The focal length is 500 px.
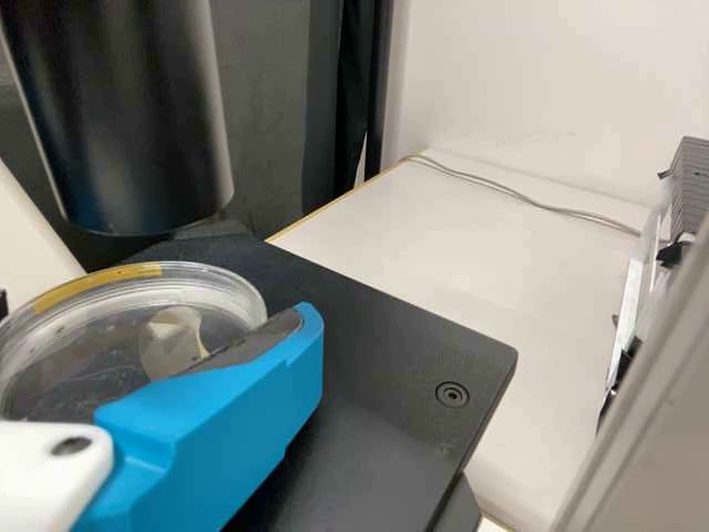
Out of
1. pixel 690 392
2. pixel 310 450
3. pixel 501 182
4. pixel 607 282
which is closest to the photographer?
pixel 690 392

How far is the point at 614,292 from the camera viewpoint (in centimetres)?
55.2

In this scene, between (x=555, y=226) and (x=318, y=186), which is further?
(x=318, y=186)

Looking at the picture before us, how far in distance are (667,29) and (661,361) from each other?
0.70m

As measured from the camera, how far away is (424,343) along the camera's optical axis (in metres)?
0.21

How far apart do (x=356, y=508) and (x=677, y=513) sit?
9.7 centimetres

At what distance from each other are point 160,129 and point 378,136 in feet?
2.60

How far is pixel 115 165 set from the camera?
11.1 centimetres

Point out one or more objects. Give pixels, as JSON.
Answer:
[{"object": "petri dish", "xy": [112, 348]}]

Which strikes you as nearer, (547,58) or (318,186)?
(547,58)

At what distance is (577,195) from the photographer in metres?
0.73

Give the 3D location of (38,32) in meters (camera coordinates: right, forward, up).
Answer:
(-0.061, 0.097, 0.045)

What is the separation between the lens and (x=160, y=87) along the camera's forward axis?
10.8 cm

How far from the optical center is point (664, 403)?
0.06 metres

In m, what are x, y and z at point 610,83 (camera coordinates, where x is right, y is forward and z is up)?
(0.338, 0.664, 0.240)

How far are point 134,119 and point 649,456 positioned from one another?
112 mm

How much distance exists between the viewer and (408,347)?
20.9cm

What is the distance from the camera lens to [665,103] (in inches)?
25.19
